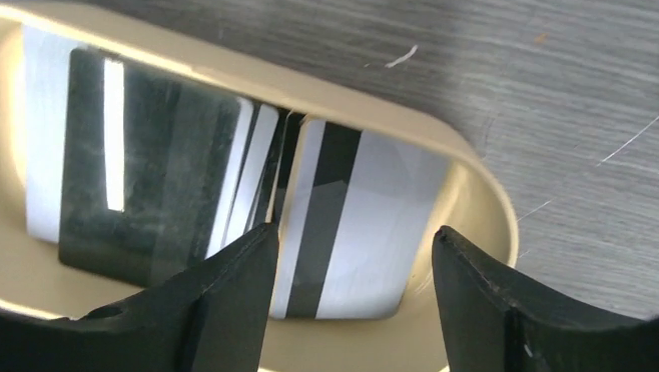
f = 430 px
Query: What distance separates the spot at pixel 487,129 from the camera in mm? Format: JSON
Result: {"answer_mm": 157}
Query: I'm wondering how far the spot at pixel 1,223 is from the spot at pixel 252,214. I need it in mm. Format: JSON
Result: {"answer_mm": 95}
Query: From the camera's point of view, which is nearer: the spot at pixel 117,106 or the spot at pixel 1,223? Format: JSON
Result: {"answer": "spot at pixel 117,106"}
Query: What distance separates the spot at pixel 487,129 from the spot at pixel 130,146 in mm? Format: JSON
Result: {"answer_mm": 125}
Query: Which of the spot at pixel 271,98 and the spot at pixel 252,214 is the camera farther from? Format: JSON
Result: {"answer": "spot at pixel 252,214"}
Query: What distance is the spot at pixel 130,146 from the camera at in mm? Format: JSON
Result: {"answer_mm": 148}
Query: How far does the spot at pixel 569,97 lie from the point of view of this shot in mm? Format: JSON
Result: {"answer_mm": 149}
